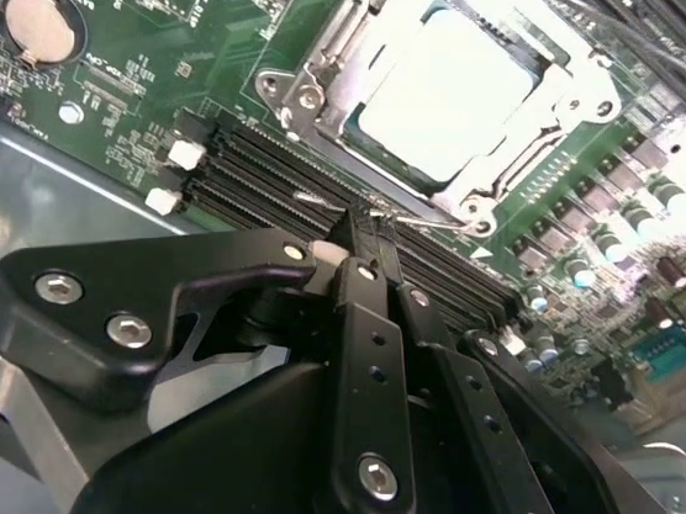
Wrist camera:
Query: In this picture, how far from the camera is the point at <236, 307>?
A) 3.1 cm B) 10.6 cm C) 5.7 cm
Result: B) 10.6 cm
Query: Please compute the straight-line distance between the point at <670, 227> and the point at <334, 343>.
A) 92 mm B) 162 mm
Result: B) 162 mm
